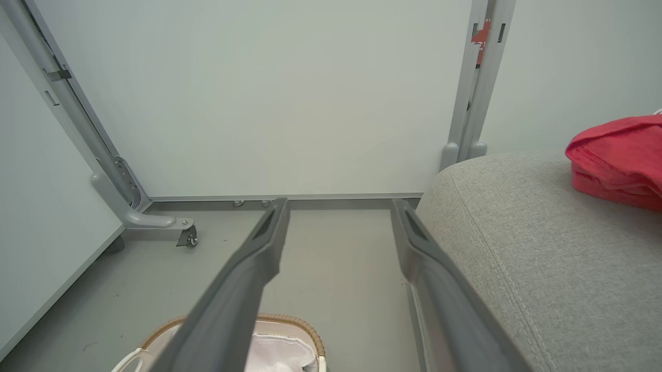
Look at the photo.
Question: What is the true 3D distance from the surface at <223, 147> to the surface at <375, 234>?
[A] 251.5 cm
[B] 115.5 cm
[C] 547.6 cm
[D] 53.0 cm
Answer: D

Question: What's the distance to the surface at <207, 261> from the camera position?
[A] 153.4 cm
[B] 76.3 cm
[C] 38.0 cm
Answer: B

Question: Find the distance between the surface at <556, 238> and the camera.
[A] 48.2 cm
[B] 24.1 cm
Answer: B

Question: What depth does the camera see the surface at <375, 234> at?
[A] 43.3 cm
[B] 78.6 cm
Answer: B

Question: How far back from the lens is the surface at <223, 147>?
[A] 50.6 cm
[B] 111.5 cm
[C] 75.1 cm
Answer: C

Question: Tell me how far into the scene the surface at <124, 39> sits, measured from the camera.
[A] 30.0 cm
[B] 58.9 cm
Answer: B

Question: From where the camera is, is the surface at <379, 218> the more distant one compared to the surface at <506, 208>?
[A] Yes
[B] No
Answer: A

